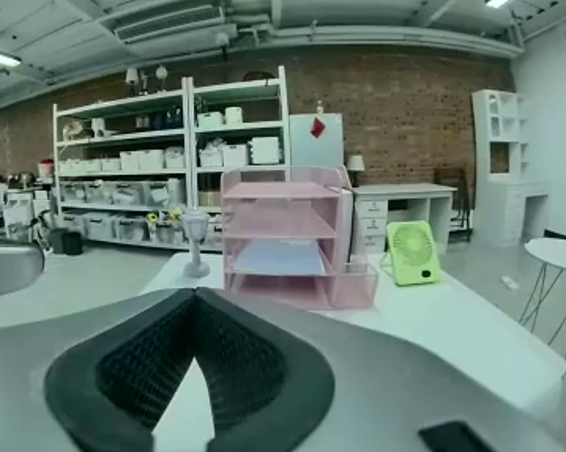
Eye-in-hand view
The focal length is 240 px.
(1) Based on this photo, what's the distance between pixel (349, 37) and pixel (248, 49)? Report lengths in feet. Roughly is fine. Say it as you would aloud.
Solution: Four feet
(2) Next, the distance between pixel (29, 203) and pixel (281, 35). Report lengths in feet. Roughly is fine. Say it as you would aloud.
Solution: Fourteen feet
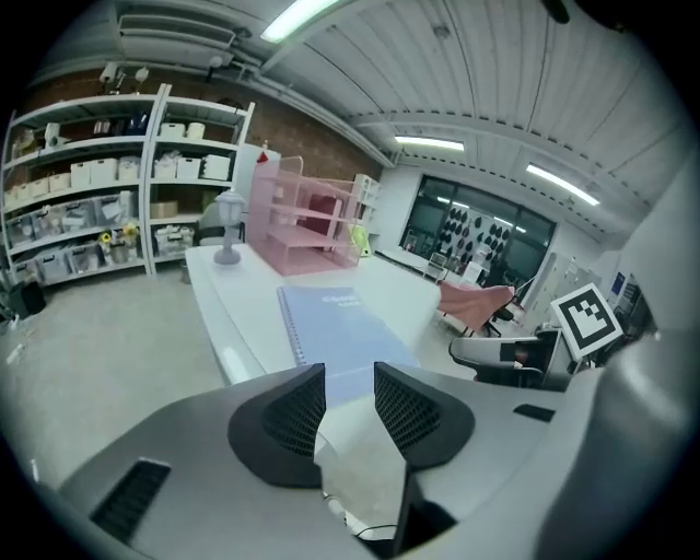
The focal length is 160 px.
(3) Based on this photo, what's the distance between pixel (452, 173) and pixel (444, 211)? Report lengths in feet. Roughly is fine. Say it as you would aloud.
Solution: Three feet
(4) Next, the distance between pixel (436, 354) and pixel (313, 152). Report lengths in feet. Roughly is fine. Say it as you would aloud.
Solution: Twelve feet
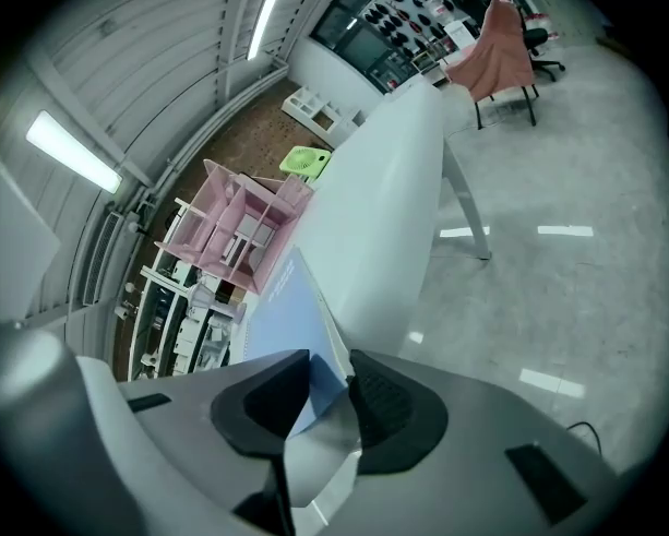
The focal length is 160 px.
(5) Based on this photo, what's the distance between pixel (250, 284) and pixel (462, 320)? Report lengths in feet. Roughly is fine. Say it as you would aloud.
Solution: Three feet
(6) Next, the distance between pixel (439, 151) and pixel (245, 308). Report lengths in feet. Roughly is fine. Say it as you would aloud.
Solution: Two feet
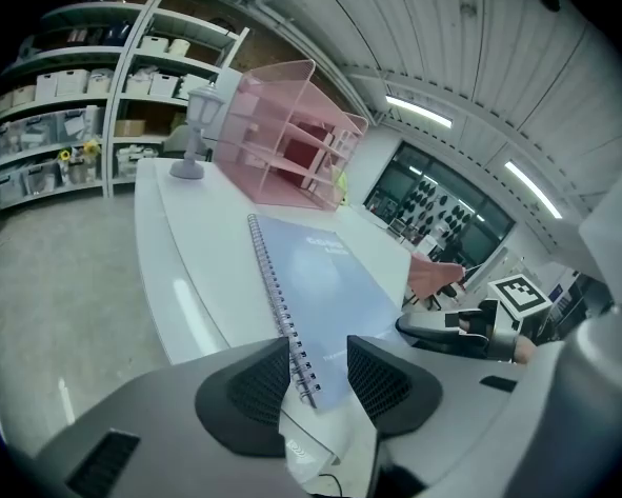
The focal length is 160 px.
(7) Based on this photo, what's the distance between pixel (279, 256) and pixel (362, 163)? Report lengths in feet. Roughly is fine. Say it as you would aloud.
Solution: Sixteen feet
